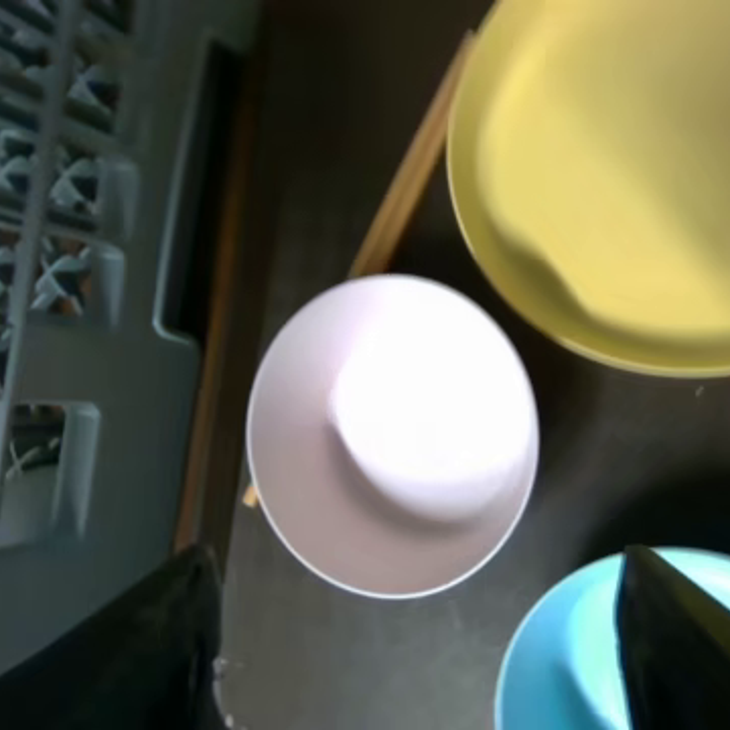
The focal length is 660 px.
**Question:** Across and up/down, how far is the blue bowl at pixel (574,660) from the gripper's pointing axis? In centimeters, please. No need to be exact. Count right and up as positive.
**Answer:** +6, -14

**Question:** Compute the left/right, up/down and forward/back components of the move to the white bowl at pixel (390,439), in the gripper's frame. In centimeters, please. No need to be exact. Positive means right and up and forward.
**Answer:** -1, -8, +18

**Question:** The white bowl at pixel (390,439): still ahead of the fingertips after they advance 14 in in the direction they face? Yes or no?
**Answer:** No.

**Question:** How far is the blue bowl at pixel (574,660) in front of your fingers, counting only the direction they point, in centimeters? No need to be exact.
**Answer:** 11

